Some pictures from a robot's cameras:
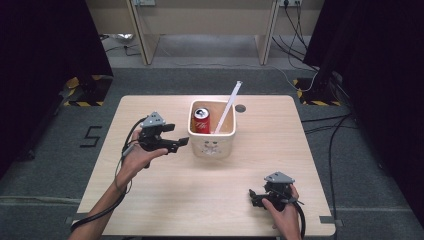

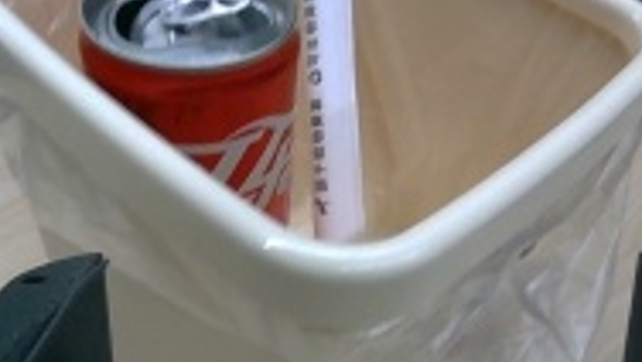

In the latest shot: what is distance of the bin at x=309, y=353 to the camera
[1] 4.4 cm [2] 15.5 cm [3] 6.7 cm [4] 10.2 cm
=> [2] 15.5 cm
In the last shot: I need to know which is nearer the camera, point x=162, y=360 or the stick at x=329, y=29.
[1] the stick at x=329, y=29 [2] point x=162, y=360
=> [2] point x=162, y=360
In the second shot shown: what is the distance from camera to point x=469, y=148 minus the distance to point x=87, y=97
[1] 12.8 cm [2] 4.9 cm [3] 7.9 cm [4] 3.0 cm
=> [1] 12.8 cm
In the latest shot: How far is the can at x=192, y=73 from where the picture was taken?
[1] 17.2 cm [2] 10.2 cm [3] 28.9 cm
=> [1] 17.2 cm
